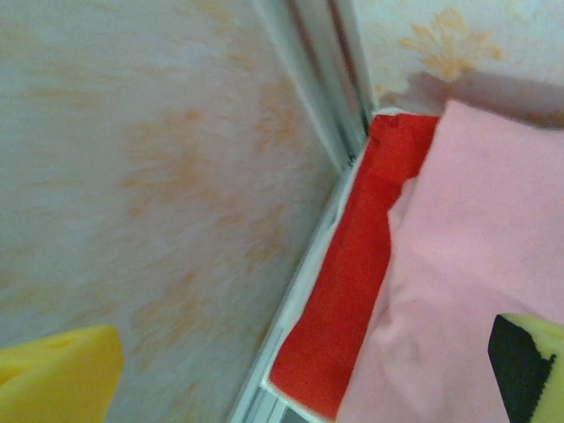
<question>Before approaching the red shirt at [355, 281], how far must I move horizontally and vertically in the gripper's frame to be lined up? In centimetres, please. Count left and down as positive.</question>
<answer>(-3.1, 7.0)</answer>
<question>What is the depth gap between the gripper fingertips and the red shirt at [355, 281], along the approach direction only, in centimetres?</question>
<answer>10.8</answer>
